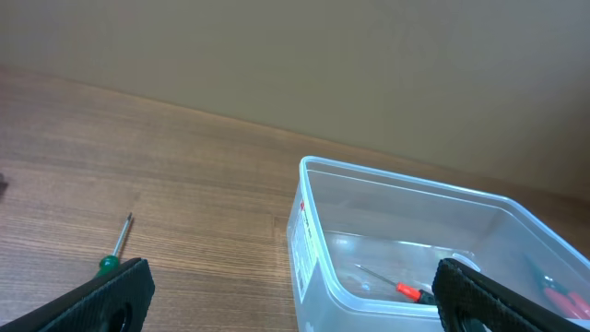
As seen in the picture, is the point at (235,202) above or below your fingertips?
In the picture, the point at (235,202) is above the fingertips.
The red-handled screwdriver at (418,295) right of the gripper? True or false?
True.
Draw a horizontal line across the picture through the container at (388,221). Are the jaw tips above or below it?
In the picture, the jaw tips are below the container at (388,221).
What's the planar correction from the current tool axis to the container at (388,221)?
Shift 12.2 cm to the right and 16.5 cm down.
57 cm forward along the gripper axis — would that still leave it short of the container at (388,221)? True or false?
False.
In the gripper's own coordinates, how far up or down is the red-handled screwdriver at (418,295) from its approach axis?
Go 20.2 cm down.
